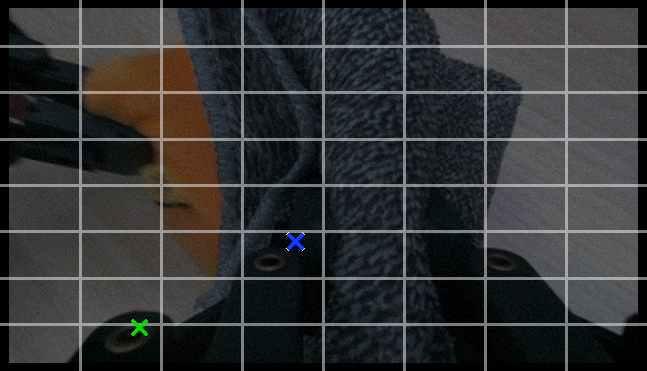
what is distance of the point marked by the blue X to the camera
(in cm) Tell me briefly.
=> Depth: 7.5 cm.
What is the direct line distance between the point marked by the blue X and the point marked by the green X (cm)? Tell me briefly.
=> Just about 3.0 cm.
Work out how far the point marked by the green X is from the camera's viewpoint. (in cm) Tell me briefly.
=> Somewhere near 6.0 cm.
